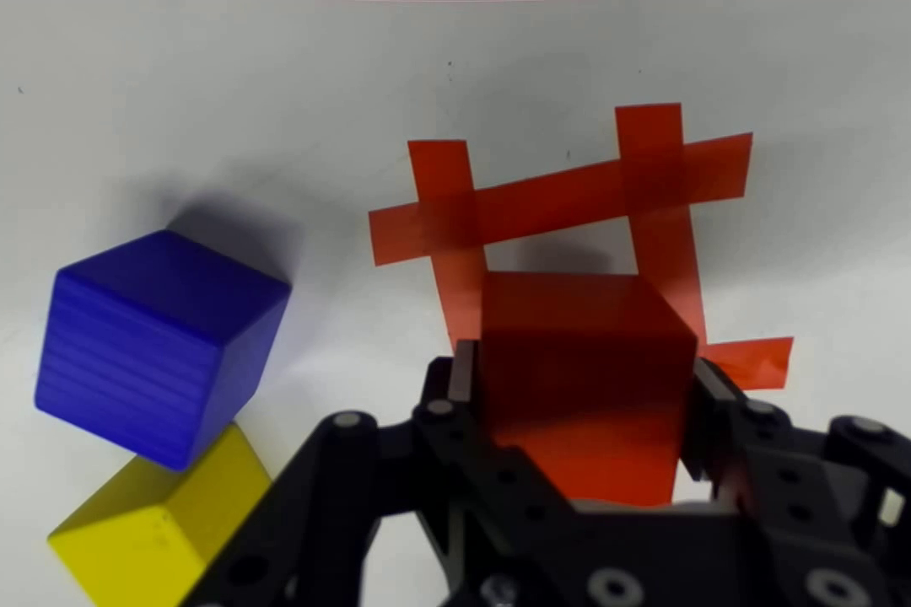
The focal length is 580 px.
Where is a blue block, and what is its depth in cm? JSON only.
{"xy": [164, 314], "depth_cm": 16.0}
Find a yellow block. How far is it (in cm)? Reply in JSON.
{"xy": [142, 536], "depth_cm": 18.7}
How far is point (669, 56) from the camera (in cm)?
16.4
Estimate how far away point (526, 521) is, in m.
0.083
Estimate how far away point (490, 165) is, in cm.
18.1
